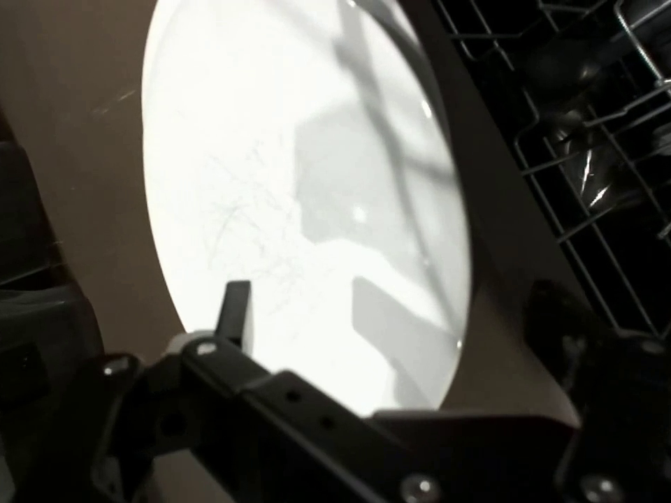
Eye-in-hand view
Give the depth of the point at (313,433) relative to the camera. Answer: 8.3cm
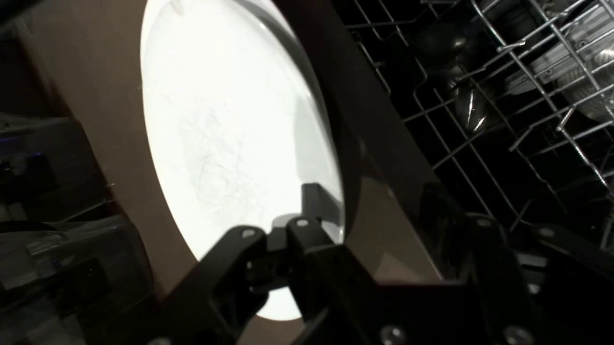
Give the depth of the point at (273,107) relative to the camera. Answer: 16.9cm
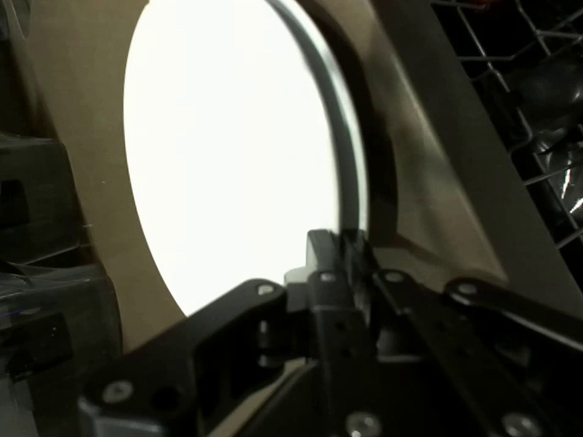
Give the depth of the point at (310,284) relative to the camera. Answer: 12.5cm
